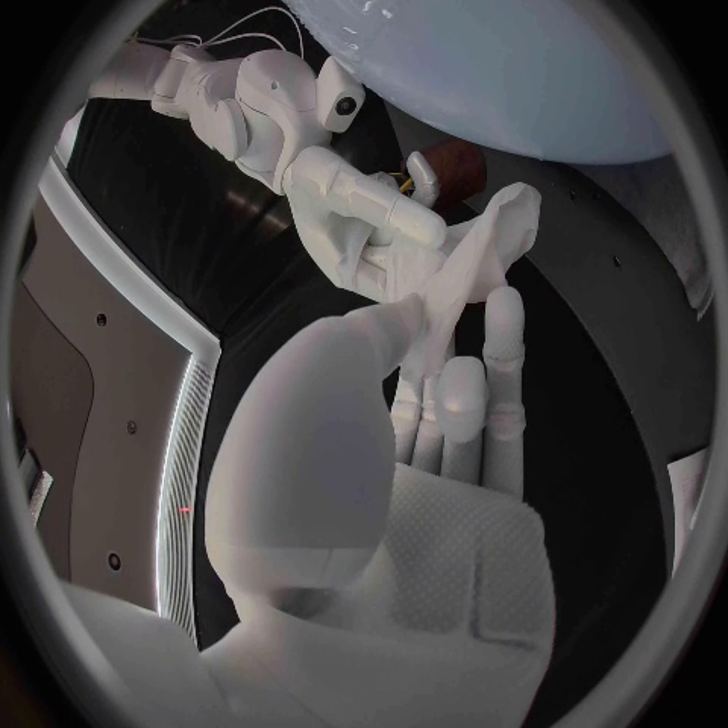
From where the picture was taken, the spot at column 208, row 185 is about 65.5 centimeters away.
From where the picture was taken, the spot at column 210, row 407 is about 115.2 centimeters away.
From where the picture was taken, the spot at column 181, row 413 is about 96.5 centimeters away.
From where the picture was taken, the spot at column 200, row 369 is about 116.0 centimeters away.
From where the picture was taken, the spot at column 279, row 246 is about 104.8 centimeters away.
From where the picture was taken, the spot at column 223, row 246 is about 91.4 centimeters away.
